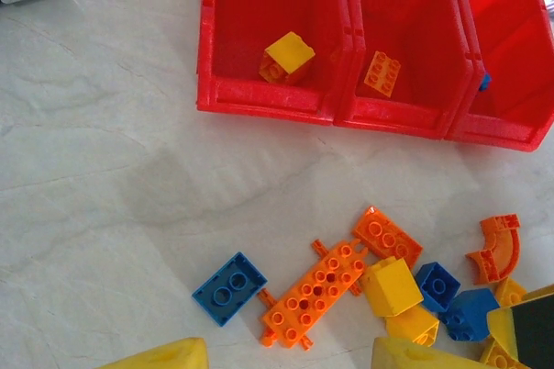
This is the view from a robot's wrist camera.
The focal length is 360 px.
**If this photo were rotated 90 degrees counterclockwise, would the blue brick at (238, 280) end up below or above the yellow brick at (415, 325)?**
below

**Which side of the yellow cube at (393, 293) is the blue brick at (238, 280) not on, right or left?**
right

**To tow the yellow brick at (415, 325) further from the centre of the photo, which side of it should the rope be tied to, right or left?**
right

